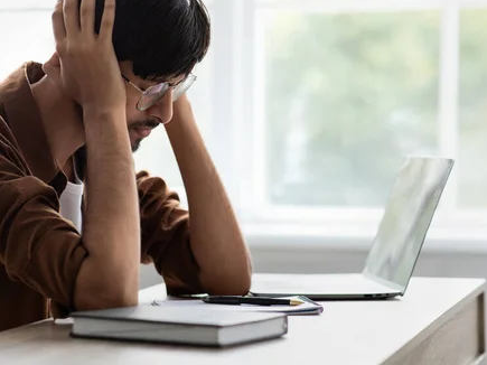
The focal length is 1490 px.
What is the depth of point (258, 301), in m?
1.98
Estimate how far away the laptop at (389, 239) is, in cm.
224.0
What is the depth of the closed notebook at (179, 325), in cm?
167.7
